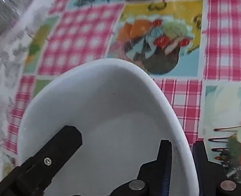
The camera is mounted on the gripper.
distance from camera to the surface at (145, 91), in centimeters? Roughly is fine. It's 11cm away.
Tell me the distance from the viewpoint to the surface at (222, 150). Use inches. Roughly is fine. Approximately 7in.
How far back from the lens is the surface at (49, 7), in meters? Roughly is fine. The surface at (49, 7) sits about 0.37m away.
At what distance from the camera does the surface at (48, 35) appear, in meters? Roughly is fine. The surface at (48, 35) sits about 0.33m away.
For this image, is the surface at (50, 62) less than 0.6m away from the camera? yes
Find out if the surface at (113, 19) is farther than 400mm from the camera no
